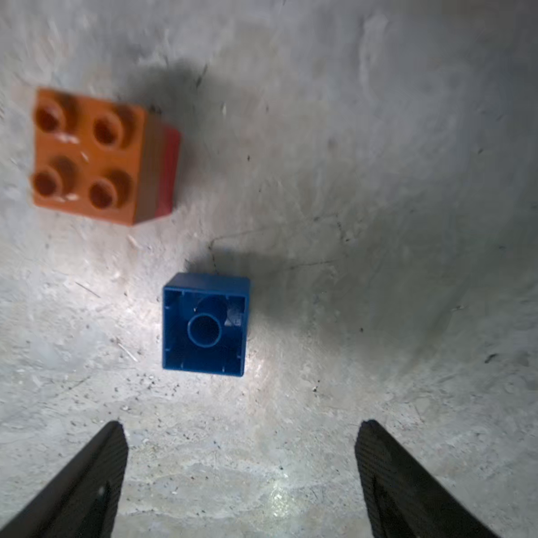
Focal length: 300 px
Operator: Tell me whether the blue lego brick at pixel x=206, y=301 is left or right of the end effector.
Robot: left
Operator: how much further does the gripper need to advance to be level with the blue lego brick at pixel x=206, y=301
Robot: 3.5cm
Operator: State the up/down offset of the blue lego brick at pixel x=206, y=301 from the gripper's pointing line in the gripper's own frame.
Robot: 2.5cm up
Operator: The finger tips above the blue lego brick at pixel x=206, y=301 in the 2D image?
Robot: no
